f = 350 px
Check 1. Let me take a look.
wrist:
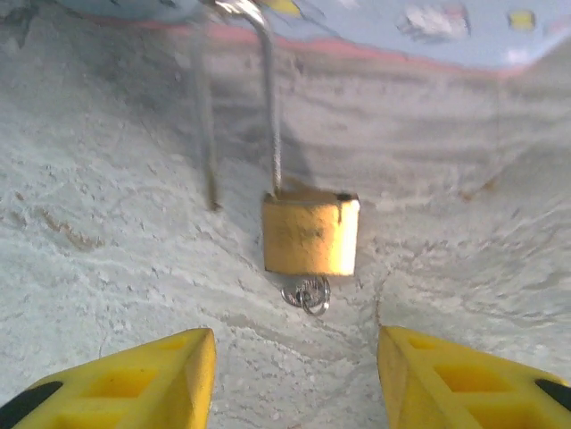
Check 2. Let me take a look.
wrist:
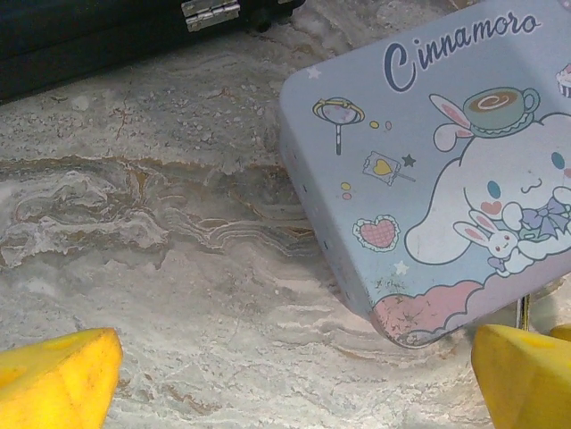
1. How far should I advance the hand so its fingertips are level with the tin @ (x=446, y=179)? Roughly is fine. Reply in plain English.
Along the gripper's pointing direction, the tin @ (x=446, y=179) lies ahead of the fingertips by 8 cm.
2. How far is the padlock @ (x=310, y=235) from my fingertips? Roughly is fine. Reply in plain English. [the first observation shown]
From the end effector fingertips to the padlock @ (x=310, y=235) it is 3 cm.
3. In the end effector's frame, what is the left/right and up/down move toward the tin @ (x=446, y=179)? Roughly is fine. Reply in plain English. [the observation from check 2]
You point straight at the tin @ (x=446, y=179) after moving 7 cm right and 2 cm up.
